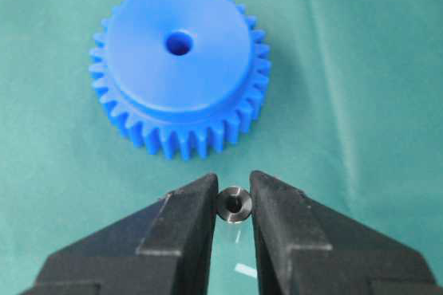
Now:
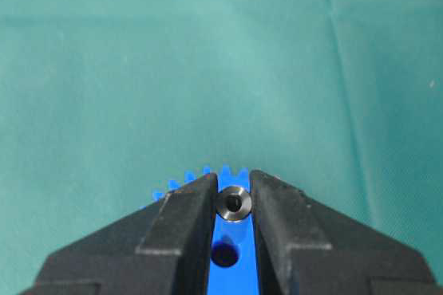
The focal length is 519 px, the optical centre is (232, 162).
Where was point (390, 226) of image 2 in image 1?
out of view
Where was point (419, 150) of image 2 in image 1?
out of view
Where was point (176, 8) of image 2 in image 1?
out of view
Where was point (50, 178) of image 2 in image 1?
out of view
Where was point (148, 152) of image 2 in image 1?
out of view
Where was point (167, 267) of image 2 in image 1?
on the gripper
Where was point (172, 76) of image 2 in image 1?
out of view
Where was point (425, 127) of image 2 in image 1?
out of view
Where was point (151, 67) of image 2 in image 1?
out of view
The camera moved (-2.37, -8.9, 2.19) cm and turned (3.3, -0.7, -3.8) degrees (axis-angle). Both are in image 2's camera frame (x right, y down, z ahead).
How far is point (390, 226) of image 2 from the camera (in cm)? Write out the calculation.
Match in image 1: out of view, so can't triangulate
Depth ≈ 22.9 cm
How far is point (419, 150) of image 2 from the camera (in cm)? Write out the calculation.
Match in image 1: out of view, so can't triangulate
Depth ≈ 24.0 cm
